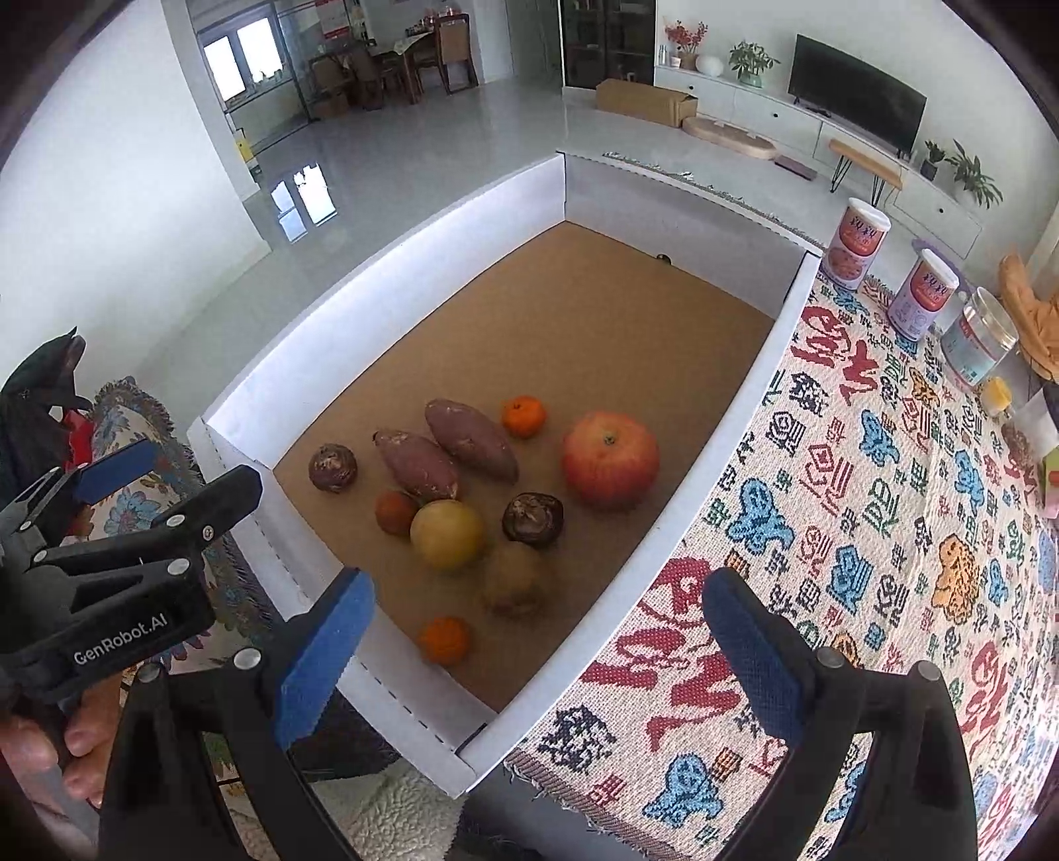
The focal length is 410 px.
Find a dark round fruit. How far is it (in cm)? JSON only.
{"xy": [531, 518], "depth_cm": 26.0}
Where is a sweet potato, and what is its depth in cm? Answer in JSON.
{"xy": [476, 440], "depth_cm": 28.1}
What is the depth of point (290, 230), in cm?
159.1
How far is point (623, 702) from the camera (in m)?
0.230
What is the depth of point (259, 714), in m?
0.049
